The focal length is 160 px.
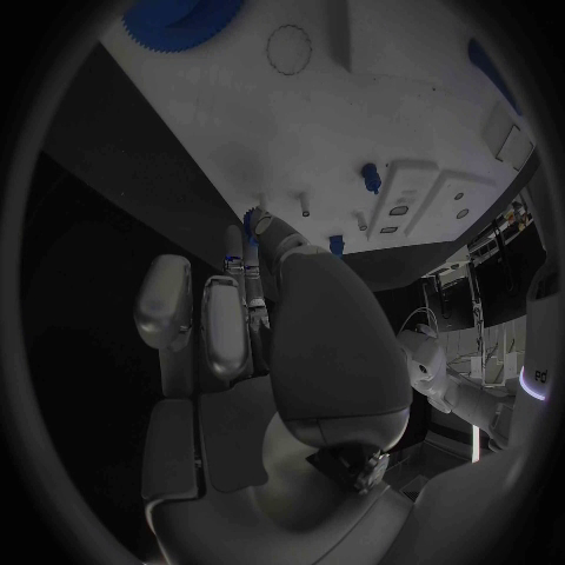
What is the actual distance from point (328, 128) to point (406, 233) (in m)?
0.188

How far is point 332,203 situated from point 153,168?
0.584 feet

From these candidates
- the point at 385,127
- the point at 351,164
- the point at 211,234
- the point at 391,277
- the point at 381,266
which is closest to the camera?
the point at 385,127

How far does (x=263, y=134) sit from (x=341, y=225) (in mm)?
139

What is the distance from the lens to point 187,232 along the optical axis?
0.625 feet

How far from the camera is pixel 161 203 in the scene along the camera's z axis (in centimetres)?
13.7

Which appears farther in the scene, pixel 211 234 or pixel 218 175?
pixel 211 234

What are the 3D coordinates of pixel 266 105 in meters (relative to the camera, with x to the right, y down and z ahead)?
(-0.008, -0.087, 0.074)

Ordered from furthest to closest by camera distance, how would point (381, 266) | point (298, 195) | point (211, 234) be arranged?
point (381, 266) → point (211, 234) → point (298, 195)

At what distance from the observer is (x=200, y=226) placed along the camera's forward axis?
0.183 metres

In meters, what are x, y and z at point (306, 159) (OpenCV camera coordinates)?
(0.022, -0.078, 0.111)

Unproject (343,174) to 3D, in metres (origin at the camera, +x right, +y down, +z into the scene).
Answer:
(0.057, -0.077, 0.123)

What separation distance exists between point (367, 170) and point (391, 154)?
25 millimetres

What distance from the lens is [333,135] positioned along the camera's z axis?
92 mm

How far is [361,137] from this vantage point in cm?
8.9

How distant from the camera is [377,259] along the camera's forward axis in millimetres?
297

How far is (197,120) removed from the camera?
75 millimetres

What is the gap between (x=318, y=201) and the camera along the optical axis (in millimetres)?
155

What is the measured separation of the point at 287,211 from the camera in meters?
0.168

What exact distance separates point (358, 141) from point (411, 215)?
0.425ft

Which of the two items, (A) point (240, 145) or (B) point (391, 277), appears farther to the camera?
(B) point (391, 277)

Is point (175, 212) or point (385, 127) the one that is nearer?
point (385, 127)

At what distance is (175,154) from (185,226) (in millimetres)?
97
